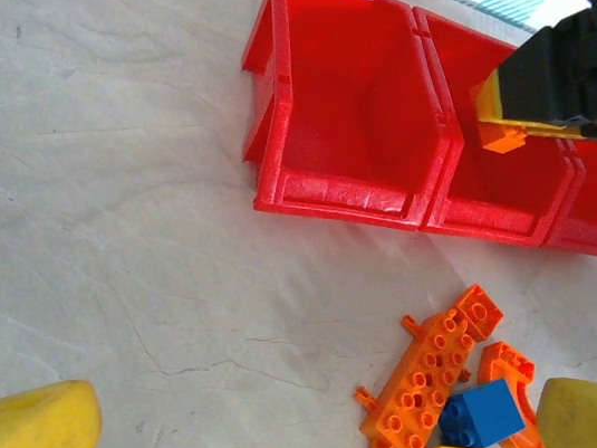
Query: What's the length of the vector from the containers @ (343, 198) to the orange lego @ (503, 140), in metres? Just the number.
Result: 0.128
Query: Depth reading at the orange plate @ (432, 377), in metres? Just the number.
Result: 0.267
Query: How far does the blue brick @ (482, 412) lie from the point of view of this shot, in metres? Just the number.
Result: 0.251
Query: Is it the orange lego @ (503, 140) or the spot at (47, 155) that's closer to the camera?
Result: spot at (47, 155)
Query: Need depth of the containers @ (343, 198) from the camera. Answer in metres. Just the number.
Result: 0.283
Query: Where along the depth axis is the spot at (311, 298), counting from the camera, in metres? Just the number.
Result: 0.281
